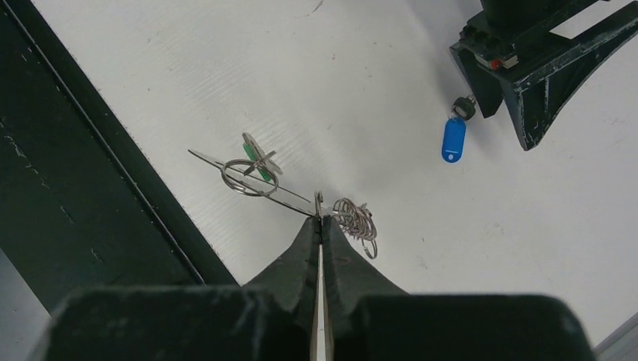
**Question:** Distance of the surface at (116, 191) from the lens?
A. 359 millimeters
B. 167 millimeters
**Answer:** A

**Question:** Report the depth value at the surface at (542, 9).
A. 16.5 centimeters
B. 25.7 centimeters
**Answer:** B

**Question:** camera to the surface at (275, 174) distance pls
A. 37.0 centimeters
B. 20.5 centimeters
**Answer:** A

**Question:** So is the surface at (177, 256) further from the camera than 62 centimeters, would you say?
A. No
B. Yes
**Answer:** A

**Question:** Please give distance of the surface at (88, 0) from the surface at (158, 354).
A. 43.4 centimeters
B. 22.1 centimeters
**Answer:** A

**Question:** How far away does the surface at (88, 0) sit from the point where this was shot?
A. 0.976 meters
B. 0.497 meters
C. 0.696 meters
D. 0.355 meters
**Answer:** D

